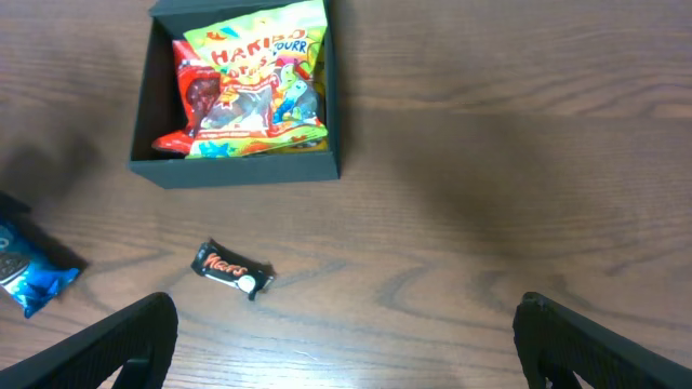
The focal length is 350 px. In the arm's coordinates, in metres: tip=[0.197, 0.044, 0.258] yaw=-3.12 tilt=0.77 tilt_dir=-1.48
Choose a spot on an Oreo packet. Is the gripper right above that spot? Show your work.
Oreo packet: at (32, 279)
Spot straight below the gripper: (363, 316)
Gap right in the picture ≈ -0.325 m
Gap up in the picture ≈ 0.033 m
Picture right, in the arm's axes = (cos(yaw), sin(yaw)) = (cos(-3.12), sin(-3.12)) = (-1.000, -0.022)
Picture up, in the arm's axes = (-sin(yaw), cos(yaw)) = (0.022, -1.000)
Move = gap right × picture right + gap up × picture up = -0.325 × (-1.000, -0.022) + 0.033 × (0.022, -1.000) = (0.326, -0.026) m
Target = tip + move = (0.197, 0.044) + (0.326, -0.026) = (0.523, 0.018) m
Distance to move = √(0.326² + (-0.026)²) = 0.327 m
Lined up (within 0.02 m)? 0.327 ≥ 0.02, so no
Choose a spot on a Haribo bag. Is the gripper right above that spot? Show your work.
Haribo bag: at (261, 48)
Spot straight below the gripper: (363, 316)
Gap right in the picture ≈ -0.097 m
Gap up in the picture ≈ 0.254 m
Picture right, in the arm's axes = (cos(yaw), sin(yaw)) = (cos(-3.12), sin(-3.12)) = (-1.000, -0.022)
Picture up, in the arm's axes = (-sin(yaw), cos(yaw)) = (0.022, -1.000)
Move = gap right × picture right + gap up × picture up = -0.097 × (-1.000, -0.022) + 0.254 × (0.022, -1.000) = (0.103, -0.252) m
Target = tip + move = (0.197, 0.044) + (0.103, -0.252) = (0.300, -0.208) m
Distance to move = √(0.103² + (-0.252)²) = 0.272 m
Lined up (within 0.02 m)? 0.272 ≥ 0.02, so no
